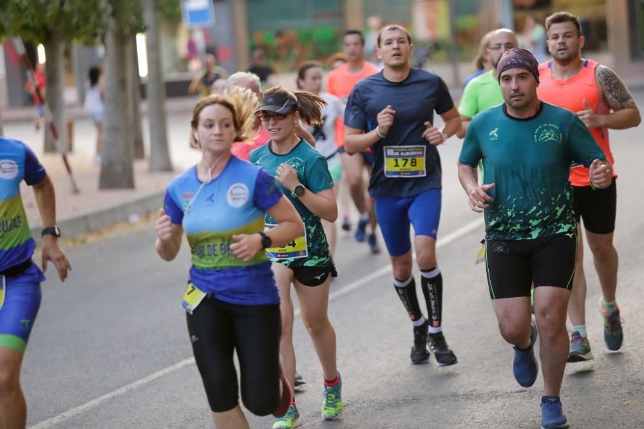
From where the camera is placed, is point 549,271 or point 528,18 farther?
point 528,18

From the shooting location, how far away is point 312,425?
12687 mm

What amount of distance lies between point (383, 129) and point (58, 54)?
3168cm

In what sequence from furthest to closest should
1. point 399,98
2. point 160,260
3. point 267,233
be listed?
point 160,260 → point 399,98 → point 267,233

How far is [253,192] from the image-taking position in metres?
10.2

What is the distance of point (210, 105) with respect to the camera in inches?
410

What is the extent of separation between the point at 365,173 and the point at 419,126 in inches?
525

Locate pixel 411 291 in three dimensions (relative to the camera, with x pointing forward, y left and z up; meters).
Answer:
(15.27, -0.59, -0.51)

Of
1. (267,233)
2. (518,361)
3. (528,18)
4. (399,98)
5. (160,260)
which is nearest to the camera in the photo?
(267,233)

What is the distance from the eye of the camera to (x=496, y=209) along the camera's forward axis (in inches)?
468

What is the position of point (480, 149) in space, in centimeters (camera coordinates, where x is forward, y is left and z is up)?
(1212, -82, 34)

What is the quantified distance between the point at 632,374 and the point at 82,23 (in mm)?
23591

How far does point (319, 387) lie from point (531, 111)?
10.4 ft

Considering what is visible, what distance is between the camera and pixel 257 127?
42.6 feet

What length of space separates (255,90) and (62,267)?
110 inches

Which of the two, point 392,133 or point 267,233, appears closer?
point 267,233

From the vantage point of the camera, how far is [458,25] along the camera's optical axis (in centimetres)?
7775

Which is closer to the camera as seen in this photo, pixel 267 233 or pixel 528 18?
pixel 267 233

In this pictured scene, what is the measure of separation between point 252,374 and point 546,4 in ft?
223

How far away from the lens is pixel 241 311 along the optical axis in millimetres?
10273

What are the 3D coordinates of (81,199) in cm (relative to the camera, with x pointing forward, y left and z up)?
(3341, 344, 22)

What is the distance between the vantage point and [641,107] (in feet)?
167

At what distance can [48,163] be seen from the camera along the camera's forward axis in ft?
147
